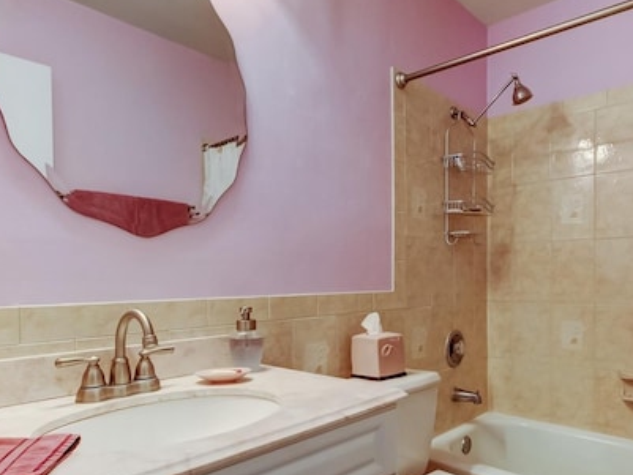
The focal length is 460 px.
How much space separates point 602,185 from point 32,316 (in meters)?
2.08

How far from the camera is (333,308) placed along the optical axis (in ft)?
5.02

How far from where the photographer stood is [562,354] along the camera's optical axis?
1.98 metres

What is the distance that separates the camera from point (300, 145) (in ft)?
4.90

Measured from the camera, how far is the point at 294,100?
1489mm

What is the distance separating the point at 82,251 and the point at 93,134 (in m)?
0.26

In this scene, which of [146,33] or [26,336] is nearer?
[26,336]

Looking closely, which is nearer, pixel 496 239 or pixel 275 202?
pixel 275 202

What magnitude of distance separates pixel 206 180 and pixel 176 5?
1.46 feet

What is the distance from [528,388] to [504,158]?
1.17 meters

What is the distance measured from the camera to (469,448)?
1.88 m

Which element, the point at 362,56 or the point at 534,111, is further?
the point at 534,111

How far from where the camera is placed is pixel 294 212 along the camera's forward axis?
4.78 feet

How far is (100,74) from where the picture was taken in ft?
3.72

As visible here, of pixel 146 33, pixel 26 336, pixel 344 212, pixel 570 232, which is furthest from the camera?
pixel 570 232

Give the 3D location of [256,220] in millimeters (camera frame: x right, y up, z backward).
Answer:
(-162, 47, -1364)

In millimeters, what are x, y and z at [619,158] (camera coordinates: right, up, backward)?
(1328, 348, -1846)

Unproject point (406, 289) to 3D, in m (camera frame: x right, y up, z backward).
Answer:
(0.37, -0.21, -1.81)

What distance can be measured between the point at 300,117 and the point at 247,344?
74cm

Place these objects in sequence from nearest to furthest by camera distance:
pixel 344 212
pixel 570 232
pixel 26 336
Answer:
pixel 26 336, pixel 344 212, pixel 570 232

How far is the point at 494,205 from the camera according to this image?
2.28 m

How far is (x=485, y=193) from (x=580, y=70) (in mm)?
704

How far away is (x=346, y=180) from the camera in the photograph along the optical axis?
63.9 inches
